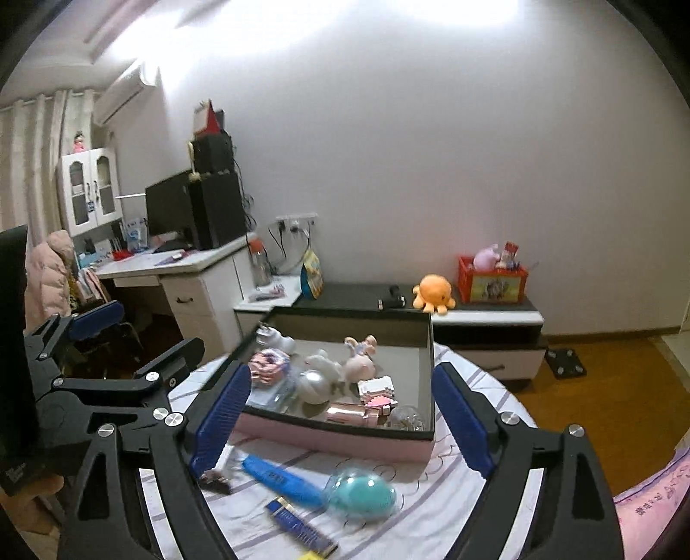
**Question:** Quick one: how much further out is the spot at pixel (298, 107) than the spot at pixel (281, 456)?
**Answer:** approx. 84.1 centimetres

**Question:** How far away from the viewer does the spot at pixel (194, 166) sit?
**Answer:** approx. 104.8 centimetres

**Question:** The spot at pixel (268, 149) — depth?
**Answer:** approx. 122.7 centimetres

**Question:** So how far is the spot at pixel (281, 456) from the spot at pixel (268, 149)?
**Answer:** approx. 140.3 centimetres

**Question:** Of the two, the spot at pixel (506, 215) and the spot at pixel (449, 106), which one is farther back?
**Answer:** the spot at pixel (506, 215)

